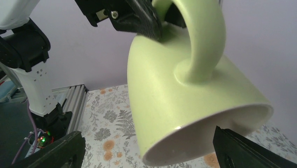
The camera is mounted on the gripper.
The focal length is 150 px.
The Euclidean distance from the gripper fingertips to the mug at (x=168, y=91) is 37 millimetres.
